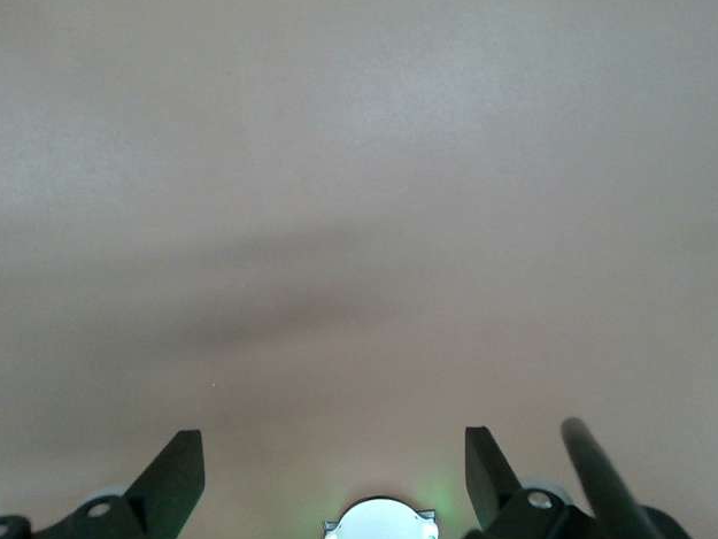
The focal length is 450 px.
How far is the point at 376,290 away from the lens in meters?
0.636

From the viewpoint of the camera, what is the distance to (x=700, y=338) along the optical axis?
643 mm

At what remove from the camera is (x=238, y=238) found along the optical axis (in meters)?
0.622

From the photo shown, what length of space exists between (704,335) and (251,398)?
68.4 cm

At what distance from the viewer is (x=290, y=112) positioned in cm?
57.8

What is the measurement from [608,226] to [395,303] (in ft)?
1.025

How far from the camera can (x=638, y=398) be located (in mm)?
670

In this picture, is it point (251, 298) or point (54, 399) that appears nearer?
point (251, 298)

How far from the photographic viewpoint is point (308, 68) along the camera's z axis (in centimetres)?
56.4

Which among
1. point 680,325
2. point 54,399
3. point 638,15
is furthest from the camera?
point 54,399

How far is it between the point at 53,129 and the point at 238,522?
0.664 m

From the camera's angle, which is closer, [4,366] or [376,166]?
[376,166]

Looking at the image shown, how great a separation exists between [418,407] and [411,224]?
28.4 cm

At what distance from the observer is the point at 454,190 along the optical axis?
0.598 meters

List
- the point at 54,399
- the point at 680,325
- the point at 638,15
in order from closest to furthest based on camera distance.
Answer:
1. the point at 638,15
2. the point at 680,325
3. the point at 54,399

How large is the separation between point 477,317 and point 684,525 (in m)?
0.520

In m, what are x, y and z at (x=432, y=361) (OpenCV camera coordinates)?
(0.110, 0.137, 0.662)

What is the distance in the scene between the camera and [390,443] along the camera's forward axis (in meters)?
0.699

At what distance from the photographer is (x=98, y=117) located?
0.586m

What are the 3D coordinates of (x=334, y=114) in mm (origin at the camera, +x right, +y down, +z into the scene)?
(-31, -201, 577)

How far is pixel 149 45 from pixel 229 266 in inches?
11.77

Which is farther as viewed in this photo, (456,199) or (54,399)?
(54,399)

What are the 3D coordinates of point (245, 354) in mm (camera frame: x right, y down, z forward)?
(-170, 127, 666)
